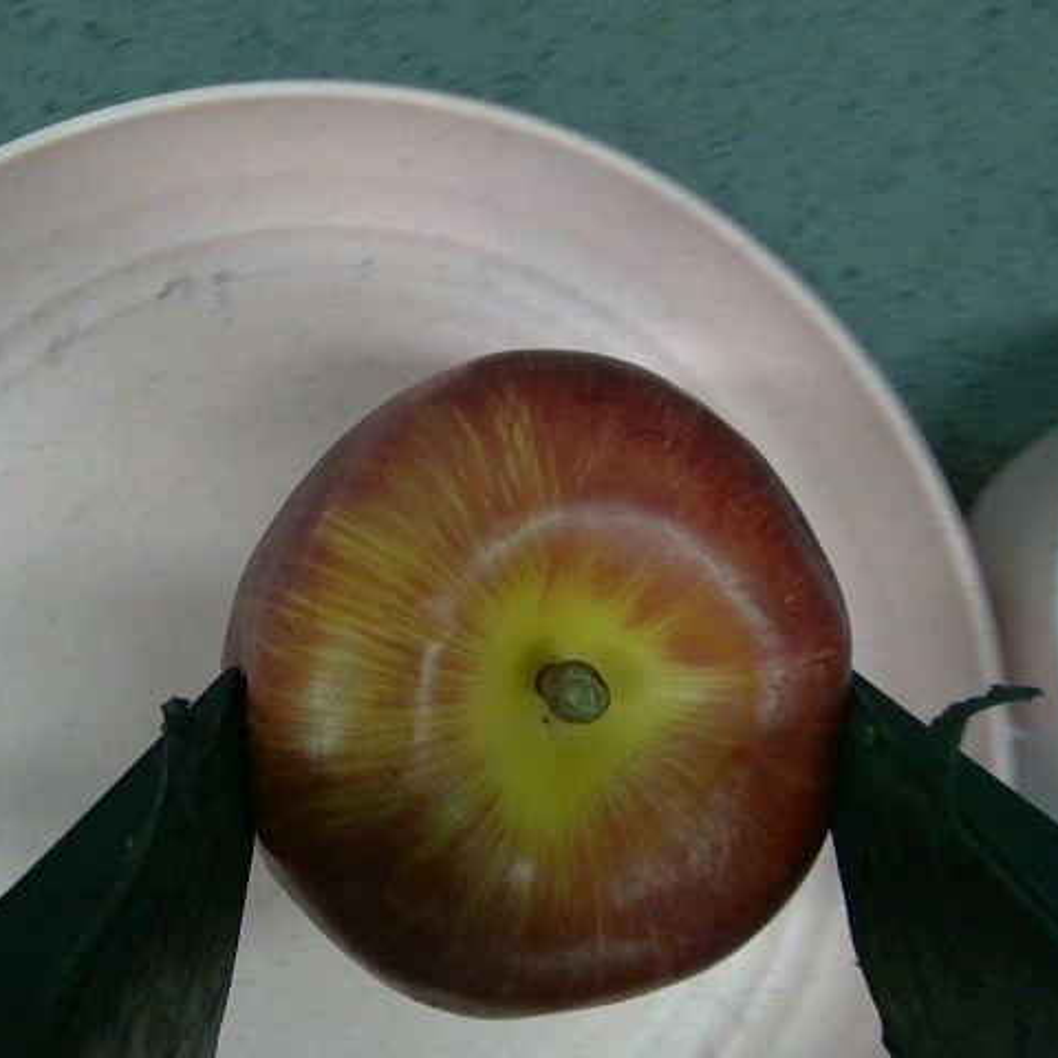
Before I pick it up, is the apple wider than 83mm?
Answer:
No
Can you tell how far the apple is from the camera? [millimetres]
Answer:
90mm
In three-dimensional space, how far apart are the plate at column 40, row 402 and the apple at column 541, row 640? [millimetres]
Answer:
112mm
